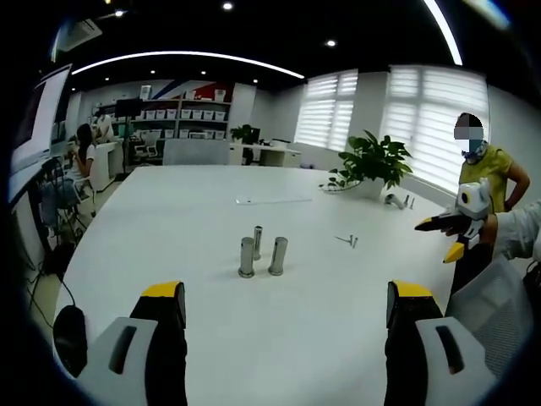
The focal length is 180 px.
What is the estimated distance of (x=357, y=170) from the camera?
83.2 centimetres

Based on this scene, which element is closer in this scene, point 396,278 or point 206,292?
point 206,292

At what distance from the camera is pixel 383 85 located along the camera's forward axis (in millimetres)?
2057

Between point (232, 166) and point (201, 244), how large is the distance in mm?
813

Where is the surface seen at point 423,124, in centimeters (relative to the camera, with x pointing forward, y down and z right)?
(169.2, -110.9, 190.3)

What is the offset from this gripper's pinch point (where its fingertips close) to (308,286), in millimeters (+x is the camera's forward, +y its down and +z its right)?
(147, 69, 37)

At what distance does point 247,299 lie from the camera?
0.22m

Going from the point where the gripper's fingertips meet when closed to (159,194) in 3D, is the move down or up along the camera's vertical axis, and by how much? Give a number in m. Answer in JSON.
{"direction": "up", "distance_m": 0.098}

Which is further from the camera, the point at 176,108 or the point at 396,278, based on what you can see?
the point at 176,108

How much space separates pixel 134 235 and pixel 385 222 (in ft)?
2.51

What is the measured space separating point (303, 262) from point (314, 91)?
4.31 metres

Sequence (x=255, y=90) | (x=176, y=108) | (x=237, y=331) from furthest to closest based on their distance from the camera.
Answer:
(x=255, y=90) → (x=176, y=108) → (x=237, y=331)

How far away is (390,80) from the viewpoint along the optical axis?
1958 mm

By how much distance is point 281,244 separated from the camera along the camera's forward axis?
0.26 m

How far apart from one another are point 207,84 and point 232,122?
61.00 inches

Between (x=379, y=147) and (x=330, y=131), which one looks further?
(x=330, y=131)

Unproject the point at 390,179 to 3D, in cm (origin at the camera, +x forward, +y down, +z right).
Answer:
(78.8, -13.4, 54.2)

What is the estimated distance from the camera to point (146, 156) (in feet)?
11.21

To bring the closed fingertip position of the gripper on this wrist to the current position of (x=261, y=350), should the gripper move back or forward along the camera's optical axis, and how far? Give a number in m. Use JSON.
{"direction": "forward", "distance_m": 0.034}

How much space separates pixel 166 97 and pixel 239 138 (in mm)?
3334

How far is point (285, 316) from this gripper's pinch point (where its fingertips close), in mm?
122

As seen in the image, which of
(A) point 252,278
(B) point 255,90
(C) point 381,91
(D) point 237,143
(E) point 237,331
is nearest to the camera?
(E) point 237,331

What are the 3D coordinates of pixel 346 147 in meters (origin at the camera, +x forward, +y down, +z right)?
(2.944, -1.046, 1.120)

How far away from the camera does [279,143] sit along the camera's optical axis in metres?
3.71

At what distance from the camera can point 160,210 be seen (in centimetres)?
38.9

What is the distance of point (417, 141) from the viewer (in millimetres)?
1822

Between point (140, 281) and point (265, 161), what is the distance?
12.369 feet
